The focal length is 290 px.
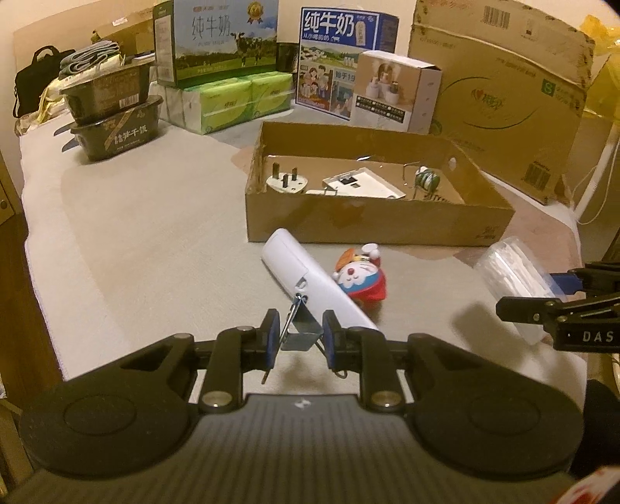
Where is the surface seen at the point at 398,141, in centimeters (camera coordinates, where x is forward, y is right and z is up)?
(45.3, 16.4, 17.8)

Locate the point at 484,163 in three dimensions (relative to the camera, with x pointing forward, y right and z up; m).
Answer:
(0.518, 0.392, 0.179)

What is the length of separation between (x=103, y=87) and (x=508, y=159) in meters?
0.807

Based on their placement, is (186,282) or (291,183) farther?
(291,183)

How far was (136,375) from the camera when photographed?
0.061m

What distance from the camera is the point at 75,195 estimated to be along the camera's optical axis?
36.8 cm

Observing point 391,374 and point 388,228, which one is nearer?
point 391,374

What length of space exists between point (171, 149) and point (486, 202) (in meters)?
0.548

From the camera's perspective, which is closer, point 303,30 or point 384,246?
point 384,246

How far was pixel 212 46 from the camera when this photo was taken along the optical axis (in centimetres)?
48.0

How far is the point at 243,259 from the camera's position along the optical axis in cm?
29.8

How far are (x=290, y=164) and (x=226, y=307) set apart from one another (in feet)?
0.896

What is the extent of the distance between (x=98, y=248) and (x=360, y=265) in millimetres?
304

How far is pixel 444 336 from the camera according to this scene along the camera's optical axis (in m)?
0.242

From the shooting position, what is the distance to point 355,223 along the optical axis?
0.301 meters

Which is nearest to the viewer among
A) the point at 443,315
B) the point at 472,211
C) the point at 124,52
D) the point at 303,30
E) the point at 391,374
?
the point at 391,374

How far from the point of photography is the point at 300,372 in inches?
8.41

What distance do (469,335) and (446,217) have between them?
0.443ft

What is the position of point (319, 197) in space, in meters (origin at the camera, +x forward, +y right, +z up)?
(0.277, 0.016, 0.047)

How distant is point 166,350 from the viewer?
0.271ft

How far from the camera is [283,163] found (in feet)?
1.472

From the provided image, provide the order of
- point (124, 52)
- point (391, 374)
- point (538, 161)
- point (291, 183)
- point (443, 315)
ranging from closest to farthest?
point (391, 374) → point (443, 315) → point (291, 183) → point (538, 161) → point (124, 52)

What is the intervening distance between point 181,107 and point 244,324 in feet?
1.668
